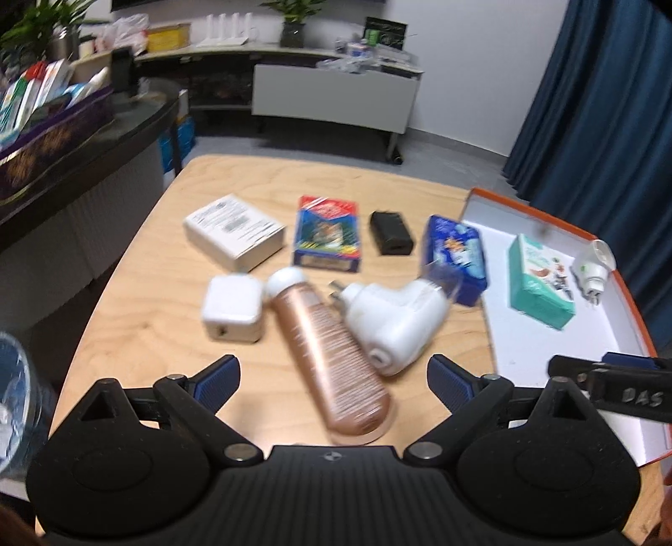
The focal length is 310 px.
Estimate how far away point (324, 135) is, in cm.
138.5
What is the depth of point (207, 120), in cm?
131.7
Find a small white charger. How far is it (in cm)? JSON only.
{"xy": [233, 307], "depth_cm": 19.8}
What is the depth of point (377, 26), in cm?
103.8
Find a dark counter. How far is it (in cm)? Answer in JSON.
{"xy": [133, 129], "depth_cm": 31.0}
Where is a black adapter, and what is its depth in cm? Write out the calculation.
Pixel: (390, 232)
Edges: (373, 239), (408, 227)
Apparent span = √((408 − 373)² + (239 − 227)²) = 37 px
Physical span ≈ 3.7 cm
Distance from the camera = focal length × physical span / apparent span = 310 × 3.7 / 37 = 31.0 cm
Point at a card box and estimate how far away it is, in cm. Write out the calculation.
Pixel: (328, 235)
Edges: (295, 230), (358, 237)
Apparent span = √((358 − 295)² + (237 − 230)²) = 63 px
Physical span ≈ 5.7 cm
Distance from the camera = focal length × physical span / apparent span = 310 × 5.7 / 63 = 28.0 cm
